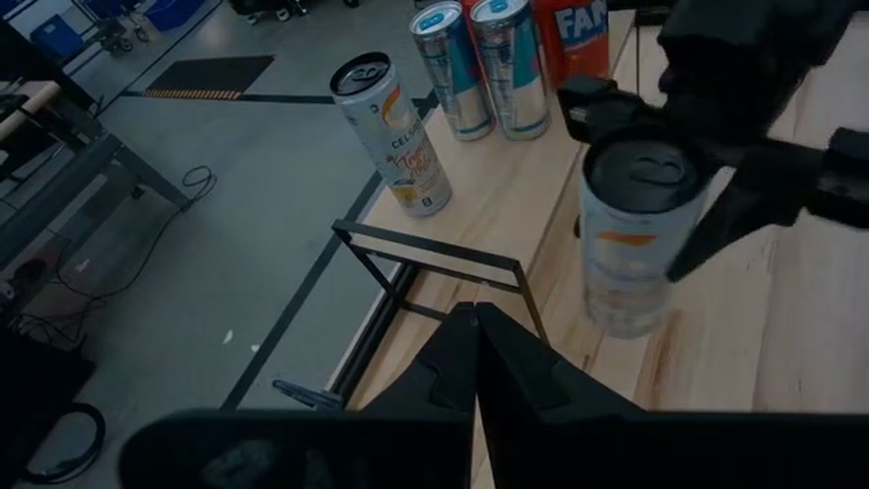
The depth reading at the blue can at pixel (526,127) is 44 cm.
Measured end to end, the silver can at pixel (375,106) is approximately 16 cm.
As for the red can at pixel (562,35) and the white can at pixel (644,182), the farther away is the red can.
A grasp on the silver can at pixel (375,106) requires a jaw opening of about 5 cm.
